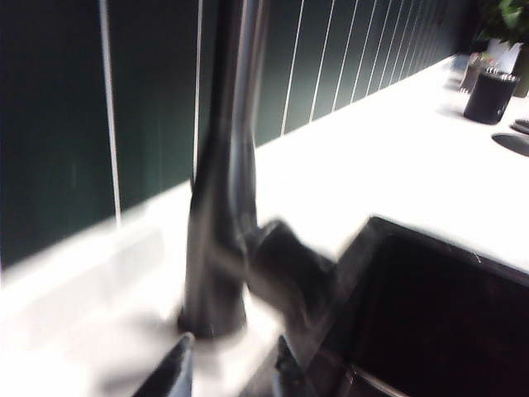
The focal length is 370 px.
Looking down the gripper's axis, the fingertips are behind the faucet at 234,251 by 105 mm.
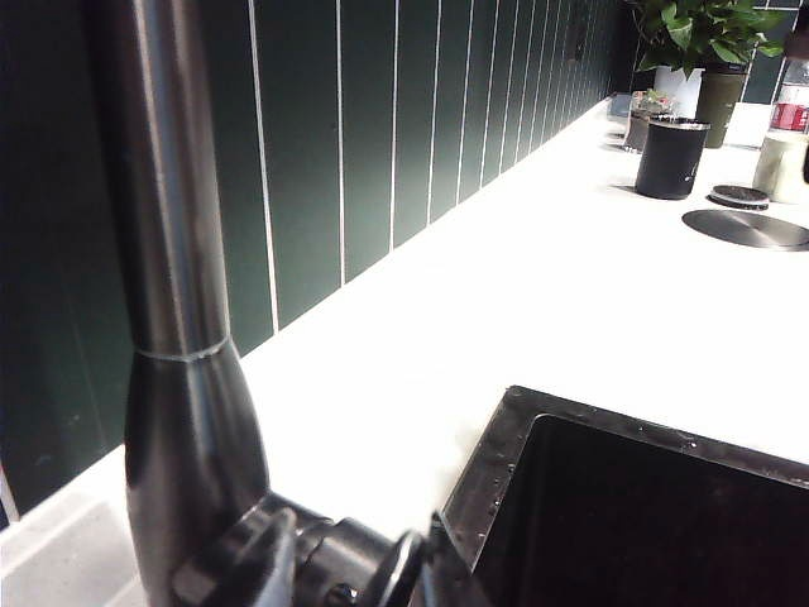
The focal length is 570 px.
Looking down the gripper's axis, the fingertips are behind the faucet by 46 mm.
